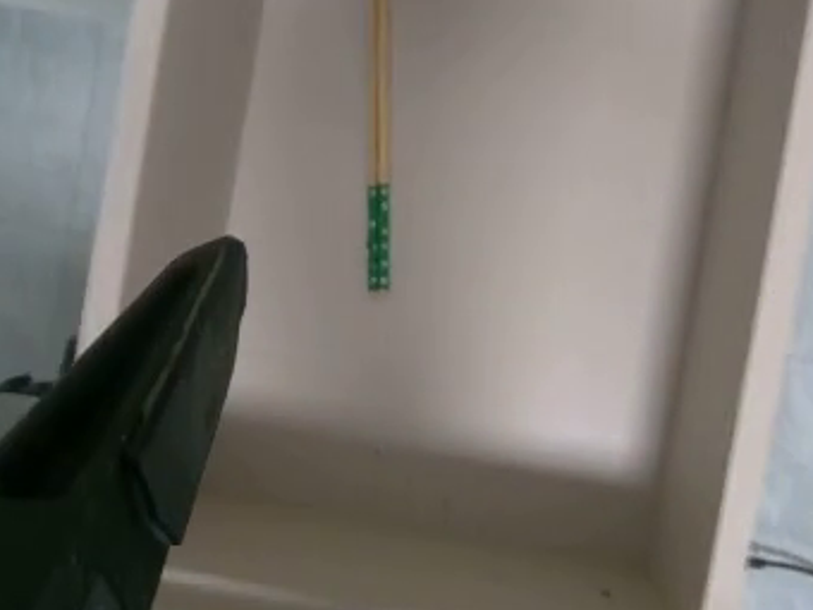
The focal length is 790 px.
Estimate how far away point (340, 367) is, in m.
0.55
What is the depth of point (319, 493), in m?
0.53
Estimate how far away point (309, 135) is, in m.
0.53
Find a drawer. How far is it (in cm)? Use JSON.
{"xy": [474, 525], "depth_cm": 53.6}
